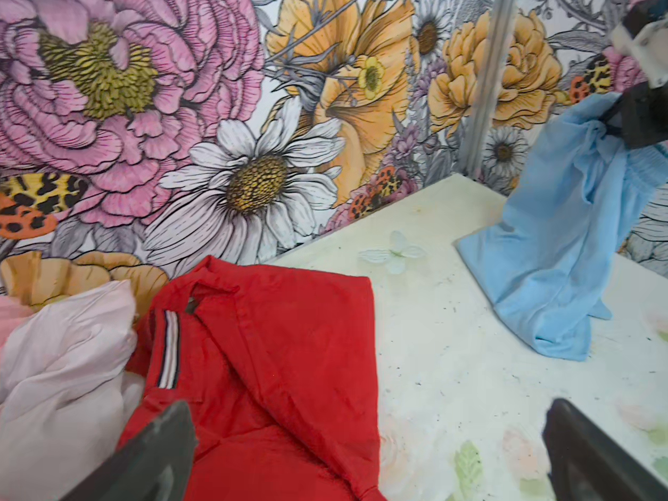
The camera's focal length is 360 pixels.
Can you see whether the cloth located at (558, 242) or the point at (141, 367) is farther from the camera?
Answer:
cloth located at (558, 242)
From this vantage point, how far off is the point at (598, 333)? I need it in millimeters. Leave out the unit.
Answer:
497
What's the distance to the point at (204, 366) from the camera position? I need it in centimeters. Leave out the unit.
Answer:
42.1
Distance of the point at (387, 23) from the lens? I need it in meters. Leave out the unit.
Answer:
0.554
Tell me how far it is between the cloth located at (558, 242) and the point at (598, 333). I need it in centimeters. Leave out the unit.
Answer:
13.6
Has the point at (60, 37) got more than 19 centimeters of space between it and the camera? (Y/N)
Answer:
Y
